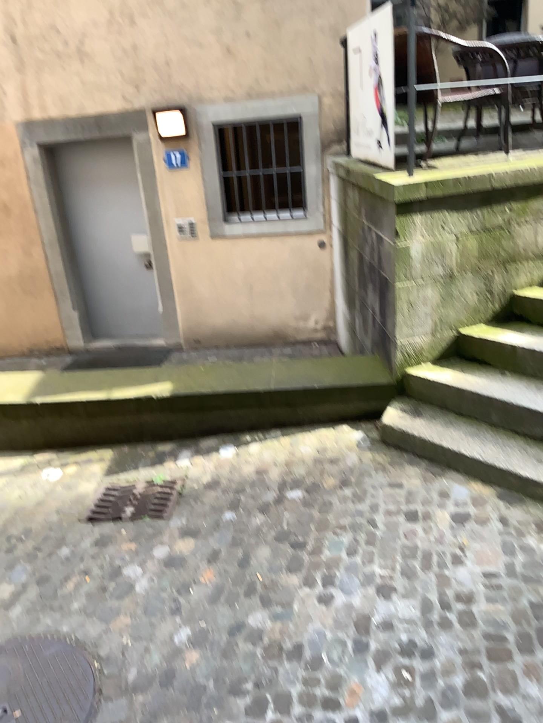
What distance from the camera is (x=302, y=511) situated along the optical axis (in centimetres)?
306

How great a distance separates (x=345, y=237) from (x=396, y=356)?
35.7 inches

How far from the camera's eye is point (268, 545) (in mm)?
2863

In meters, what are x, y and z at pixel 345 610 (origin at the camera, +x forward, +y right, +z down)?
(2.44, 0.30, 1.03)

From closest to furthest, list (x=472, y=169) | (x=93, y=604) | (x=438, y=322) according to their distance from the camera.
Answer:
1. (x=93, y=604)
2. (x=472, y=169)
3. (x=438, y=322)

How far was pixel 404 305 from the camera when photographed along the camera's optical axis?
3.62 metres

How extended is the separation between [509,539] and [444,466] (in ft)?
2.06

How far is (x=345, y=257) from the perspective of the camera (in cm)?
412

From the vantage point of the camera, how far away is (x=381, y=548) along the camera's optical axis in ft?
8.97

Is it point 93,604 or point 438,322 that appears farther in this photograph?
point 438,322

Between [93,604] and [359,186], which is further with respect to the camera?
[359,186]

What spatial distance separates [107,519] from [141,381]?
1014 millimetres

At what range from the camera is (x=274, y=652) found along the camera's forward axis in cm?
229

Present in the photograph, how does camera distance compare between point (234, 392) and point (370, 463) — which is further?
point (234, 392)

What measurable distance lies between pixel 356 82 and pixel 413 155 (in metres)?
0.61

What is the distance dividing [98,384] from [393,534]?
2.14 m

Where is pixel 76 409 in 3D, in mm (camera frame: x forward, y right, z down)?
(3971, -1273, 368)

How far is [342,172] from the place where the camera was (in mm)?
3936

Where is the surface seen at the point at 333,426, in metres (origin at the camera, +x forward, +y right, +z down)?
(3.77, 0.40, 0.46)

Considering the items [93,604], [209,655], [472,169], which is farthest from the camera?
[472,169]

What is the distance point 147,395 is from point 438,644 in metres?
2.33

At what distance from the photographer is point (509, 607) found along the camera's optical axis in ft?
7.64

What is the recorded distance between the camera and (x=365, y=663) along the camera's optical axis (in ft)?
7.18
